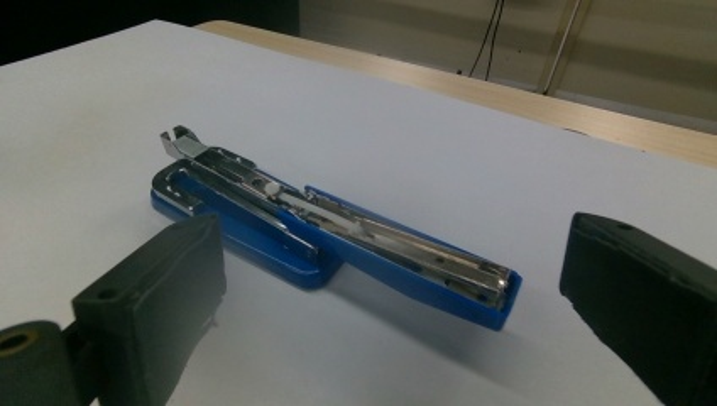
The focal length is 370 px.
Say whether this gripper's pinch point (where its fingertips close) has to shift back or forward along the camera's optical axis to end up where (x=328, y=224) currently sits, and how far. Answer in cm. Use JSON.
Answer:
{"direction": "forward", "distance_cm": 6.4}

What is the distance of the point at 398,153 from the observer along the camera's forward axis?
0.274 m

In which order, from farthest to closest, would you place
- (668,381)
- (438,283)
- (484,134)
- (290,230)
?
(484,134) → (290,230) → (438,283) → (668,381)

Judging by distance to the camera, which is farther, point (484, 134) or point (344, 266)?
point (484, 134)

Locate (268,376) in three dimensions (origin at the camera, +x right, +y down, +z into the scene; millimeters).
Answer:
(-38, 73, 154)

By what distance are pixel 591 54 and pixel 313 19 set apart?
1067 mm

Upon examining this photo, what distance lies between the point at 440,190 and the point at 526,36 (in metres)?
1.259

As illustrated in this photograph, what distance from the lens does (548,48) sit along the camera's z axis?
4.055ft

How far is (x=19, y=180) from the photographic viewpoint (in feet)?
0.825

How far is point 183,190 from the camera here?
0.716 feet

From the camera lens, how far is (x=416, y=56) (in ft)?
4.744

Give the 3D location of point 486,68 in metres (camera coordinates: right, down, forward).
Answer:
(0.467, -0.487, 1.335)

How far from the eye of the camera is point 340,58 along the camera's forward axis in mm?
464

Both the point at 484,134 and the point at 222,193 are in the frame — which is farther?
the point at 484,134

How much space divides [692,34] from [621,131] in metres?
1.098

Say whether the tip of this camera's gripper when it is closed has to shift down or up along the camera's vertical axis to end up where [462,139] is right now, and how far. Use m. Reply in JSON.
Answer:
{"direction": "up", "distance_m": 0.055}

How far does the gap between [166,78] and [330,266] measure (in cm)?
30.1

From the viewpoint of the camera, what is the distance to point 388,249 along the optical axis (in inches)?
6.36

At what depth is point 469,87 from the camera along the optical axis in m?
0.404

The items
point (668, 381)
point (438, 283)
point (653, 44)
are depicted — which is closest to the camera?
point (668, 381)

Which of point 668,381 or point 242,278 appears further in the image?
point 242,278

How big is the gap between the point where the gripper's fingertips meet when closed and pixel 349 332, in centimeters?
7.9

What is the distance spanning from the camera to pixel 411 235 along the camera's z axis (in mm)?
165

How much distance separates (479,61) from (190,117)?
1.259m

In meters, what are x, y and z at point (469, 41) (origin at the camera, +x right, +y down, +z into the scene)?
(0.401, -0.580, 1.319)

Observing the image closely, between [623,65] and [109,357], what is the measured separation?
1.498 m

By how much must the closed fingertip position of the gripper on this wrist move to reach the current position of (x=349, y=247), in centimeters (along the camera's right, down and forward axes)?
(-1.3, 1.4, 5.6)
